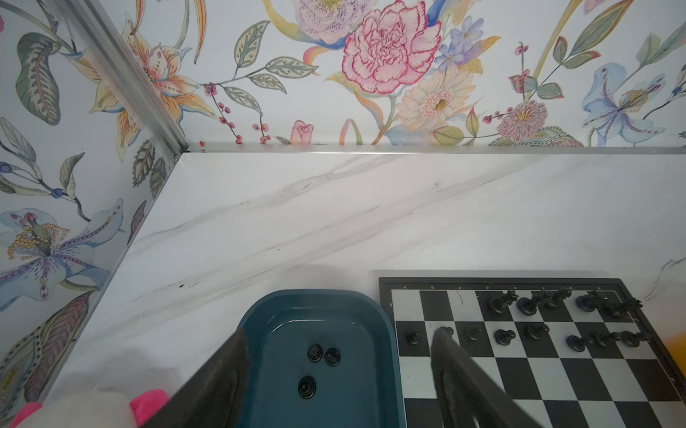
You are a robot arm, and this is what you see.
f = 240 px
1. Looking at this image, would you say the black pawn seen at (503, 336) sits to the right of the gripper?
yes
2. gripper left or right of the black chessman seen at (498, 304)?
left
